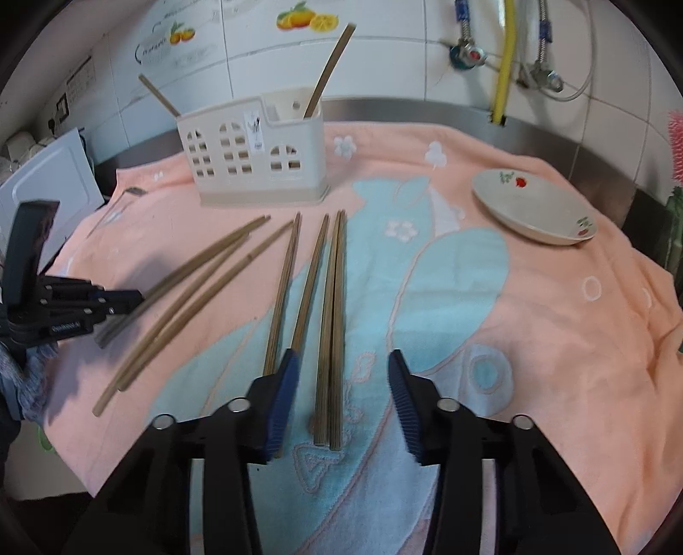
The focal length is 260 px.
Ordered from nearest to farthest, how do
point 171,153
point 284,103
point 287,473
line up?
point 287,473 → point 284,103 → point 171,153

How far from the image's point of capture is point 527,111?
0.278 metres

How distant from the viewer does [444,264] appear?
22.0cm

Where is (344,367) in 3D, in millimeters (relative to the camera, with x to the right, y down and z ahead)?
(2, 48, 160)

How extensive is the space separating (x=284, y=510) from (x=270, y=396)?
82 mm

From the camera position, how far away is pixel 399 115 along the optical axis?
32.9 cm

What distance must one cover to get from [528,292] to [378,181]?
24.9 centimetres

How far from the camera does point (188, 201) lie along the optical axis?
1.163ft

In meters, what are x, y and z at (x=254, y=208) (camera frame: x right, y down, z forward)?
(-0.111, -0.104, 0.312)

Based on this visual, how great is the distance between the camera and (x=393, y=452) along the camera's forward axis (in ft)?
0.398

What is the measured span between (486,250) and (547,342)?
113 millimetres

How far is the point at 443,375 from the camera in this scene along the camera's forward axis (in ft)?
0.494

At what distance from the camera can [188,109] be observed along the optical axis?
35.9 cm

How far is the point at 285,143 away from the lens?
0.822ft

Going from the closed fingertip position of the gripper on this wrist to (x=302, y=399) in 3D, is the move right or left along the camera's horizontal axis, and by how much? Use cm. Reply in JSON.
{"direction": "left", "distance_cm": 2.4}

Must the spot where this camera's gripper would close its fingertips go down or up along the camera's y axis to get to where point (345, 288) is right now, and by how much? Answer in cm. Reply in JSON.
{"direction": "up", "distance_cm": 3.8}

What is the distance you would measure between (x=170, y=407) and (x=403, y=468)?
15.4cm

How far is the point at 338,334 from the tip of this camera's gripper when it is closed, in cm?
4.4

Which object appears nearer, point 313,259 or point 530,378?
point 530,378

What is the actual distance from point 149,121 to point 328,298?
582 millimetres

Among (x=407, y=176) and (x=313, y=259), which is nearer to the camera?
(x=313, y=259)

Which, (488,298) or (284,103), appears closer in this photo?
(488,298)

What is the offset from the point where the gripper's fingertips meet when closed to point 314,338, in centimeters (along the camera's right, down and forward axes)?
(-1.9, -0.4, 4.7)

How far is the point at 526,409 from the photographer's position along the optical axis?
0.122 meters

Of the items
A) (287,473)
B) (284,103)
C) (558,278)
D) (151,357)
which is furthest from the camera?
(284,103)

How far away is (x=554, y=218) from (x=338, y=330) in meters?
0.324

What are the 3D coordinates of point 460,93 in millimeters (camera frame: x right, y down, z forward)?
(189, -312, 296)
